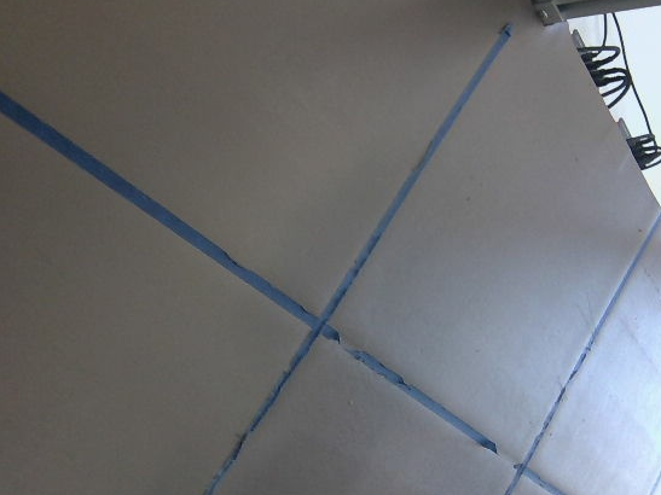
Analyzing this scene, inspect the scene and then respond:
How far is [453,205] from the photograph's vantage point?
54.1 cm

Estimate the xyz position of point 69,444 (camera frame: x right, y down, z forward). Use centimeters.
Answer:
(-17.5, 13.3, 37.5)

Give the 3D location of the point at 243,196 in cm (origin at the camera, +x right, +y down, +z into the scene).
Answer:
(-6.4, -3.8, 41.4)

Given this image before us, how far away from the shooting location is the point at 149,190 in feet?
1.23

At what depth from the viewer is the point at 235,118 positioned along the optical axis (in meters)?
0.40

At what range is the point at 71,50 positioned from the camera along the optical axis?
0.33 meters

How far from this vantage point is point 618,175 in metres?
0.69

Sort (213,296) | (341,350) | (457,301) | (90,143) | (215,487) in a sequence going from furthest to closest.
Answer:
1. (457,301)
2. (341,350)
3. (215,487)
4. (213,296)
5. (90,143)

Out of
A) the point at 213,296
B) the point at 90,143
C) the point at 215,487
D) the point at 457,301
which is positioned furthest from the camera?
the point at 457,301

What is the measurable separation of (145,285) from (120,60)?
5.78 inches

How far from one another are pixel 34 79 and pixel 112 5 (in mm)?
66

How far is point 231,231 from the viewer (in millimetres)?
414

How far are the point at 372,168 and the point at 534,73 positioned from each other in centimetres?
22.5

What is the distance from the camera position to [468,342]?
59.2cm

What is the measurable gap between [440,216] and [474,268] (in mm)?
78

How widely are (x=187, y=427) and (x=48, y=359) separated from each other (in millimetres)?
117

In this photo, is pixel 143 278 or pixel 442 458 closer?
pixel 143 278

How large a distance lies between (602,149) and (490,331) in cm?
26.1

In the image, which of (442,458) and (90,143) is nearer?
(90,143)

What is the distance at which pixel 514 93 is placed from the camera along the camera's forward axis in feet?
1.84

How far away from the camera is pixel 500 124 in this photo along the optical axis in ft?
1.83

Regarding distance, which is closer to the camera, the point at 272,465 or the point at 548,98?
the point at 272,465

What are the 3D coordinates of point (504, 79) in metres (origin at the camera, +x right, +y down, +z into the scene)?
(0.169, -0.164, 0.549)
